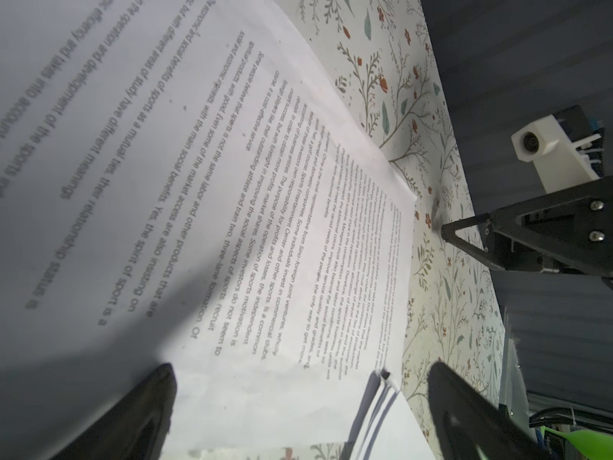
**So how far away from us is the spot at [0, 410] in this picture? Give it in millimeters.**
around 68 mm

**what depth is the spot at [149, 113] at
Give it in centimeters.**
around 10.3 cm

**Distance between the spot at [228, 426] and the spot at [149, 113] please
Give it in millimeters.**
around 129 mm

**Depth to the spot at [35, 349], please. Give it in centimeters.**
around 7.4 cm

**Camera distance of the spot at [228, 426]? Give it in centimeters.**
around 11.3 cm

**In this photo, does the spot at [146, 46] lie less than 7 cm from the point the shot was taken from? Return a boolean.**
false

